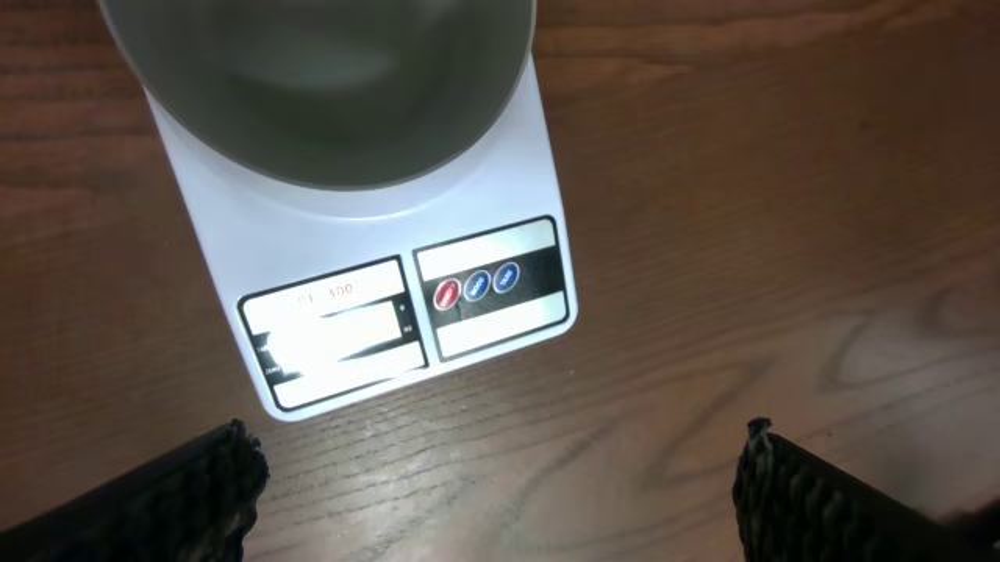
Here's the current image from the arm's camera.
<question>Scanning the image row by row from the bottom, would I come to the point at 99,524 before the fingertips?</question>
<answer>Yes</answer>
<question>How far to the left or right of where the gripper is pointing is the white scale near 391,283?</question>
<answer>Left by 0.05 meters</answer>
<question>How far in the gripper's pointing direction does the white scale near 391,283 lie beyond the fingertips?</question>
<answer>Approximately 0.13 meters</answer>
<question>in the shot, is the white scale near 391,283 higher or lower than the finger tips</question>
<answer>Higher</answer>
